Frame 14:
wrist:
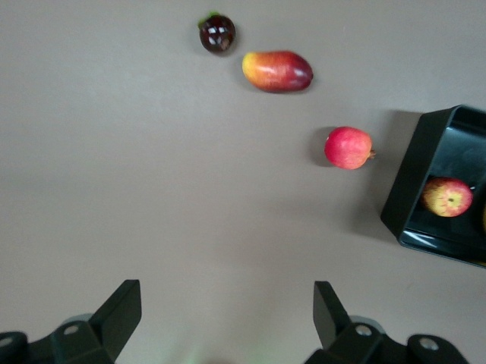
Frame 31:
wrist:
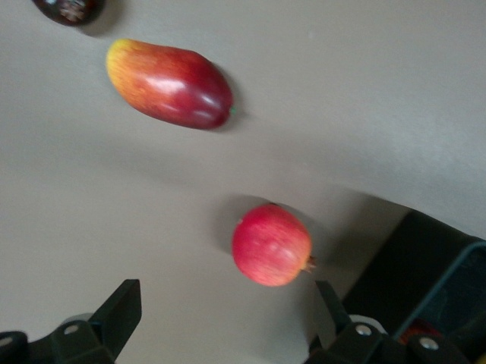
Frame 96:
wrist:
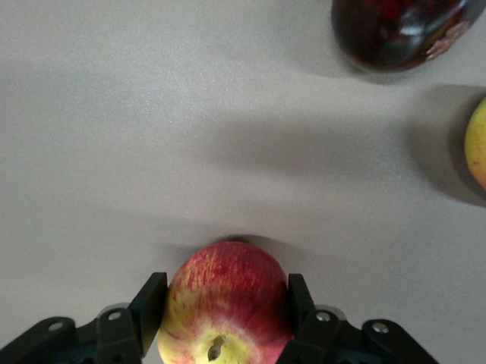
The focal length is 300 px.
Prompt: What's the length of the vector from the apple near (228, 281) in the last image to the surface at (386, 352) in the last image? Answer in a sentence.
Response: As the crow flies, the apple near (228, 281) in the last image to the surface at (386, 352) in the last image is 6.7 centimetres.

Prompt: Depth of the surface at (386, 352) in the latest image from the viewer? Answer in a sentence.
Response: From the lens, the surface at (386, 352) in the latest image is about 9.3 centimetres away.

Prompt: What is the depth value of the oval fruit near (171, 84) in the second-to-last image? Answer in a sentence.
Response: The distance from the camera to the oval fruit near (171, 84) in the second-to-last image comes out to 24.5 centimetres.

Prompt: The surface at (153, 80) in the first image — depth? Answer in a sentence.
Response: Looking through the camera, the surface at (153, 80) in the first image is about 54.4 centimetres away.

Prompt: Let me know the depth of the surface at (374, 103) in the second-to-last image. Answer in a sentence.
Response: Relative to the camera, the surface at (374, 103) in the second-to-last image sits at a depth of 29.2 centimetres.

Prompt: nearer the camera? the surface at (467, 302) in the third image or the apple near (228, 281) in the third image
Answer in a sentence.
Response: Depth-wise, of the surface at (467, 302) in the third image and the apple near (228, 281) in the third image, the nearer is the apple near (228, 281) in the third image.

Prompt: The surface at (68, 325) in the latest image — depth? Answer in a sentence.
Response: As far as I can tell, the surface at (68, 325) in the latest image is 10.5 centimetres from the camera.

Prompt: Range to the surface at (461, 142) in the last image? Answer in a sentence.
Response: The surface at (461, 142) in the last image sits 16.1 centimetres from the camera.

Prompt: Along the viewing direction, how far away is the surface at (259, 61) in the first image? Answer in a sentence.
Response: Measured from the camera, the surface at (259, 61) in the first image is 48.5 centimetres away.

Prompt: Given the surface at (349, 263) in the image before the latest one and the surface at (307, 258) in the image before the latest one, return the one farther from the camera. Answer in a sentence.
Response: Between the surface at (349, 263) in the image before the latest one and the surface at (307, 258) in the image before the latest one, the one lying at greater depth is the surface at (349, 263) in the image before the latest one.

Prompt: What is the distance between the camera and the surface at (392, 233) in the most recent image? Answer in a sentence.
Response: The camera is separated from the surface at (392, 233) in the most recent image by 17.7 centimetres.

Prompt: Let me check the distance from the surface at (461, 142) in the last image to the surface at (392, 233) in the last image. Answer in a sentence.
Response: From the surface at (461, 142) in the last image to the surface at (392, 233) in the last image it is 6.3 centimetres.

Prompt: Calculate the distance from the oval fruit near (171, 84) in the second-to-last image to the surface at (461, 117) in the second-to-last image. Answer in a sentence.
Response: The Euclidean distance from the oval fruit near (171, 84) in the second-to-last image to the surface at (461, 117) in the second-to-last image measures 28.2 centimetres.

